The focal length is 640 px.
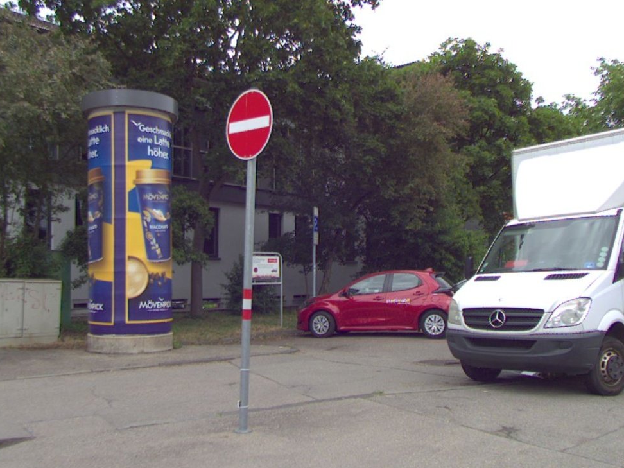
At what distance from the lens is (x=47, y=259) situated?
14.0 meters

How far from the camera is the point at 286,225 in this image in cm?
2486

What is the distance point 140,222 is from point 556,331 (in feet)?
21.0

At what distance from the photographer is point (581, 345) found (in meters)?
7.27

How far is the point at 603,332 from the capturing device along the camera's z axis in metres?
7.36

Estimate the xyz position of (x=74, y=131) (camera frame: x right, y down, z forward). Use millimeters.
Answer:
(-4524, -1873, 11953)

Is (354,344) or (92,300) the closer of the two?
(92,300)

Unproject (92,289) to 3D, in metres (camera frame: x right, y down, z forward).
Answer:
(-3.64, 0.89, 10.32)

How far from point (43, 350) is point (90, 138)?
11.3ft

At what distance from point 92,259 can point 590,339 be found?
7.42m

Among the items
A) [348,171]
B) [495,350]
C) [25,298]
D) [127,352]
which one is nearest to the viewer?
[495,350]

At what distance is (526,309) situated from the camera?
24.7 ft

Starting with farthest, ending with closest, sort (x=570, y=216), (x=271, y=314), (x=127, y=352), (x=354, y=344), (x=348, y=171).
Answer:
(x=271, y=314), (x=348, y=171), (x=354, y=344), (x=127, y=352), (x=570, y=216)

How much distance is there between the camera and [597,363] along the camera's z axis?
7384 mm

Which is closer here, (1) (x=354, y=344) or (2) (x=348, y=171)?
(1) (x=354, y=344)

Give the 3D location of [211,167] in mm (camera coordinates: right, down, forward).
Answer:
(-2733, -1729, 17146)

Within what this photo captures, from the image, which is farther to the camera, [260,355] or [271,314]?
[271,314]

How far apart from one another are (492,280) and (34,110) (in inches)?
289

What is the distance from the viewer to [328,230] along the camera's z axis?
2064cm

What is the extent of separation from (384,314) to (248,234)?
1011 cm

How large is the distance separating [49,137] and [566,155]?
31.7ft

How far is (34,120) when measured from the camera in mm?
10872

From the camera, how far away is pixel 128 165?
403 inches
